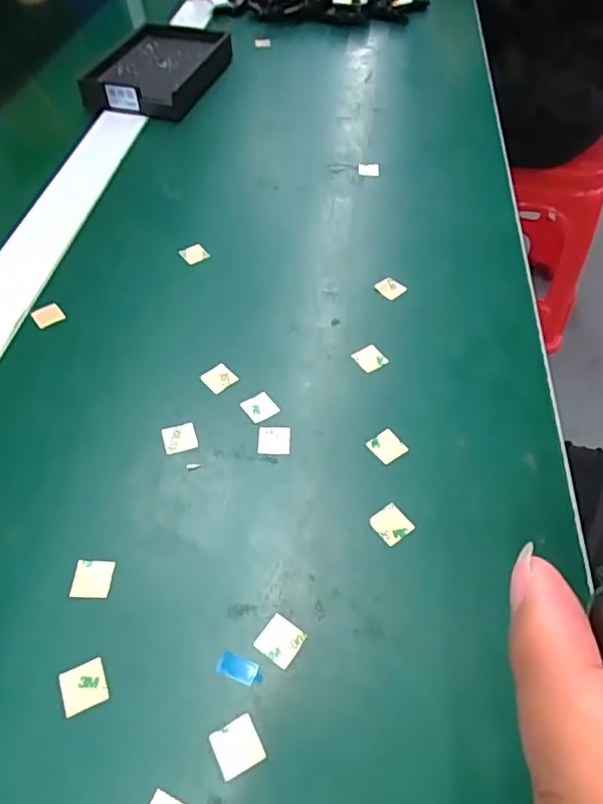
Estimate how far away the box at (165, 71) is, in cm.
51.2
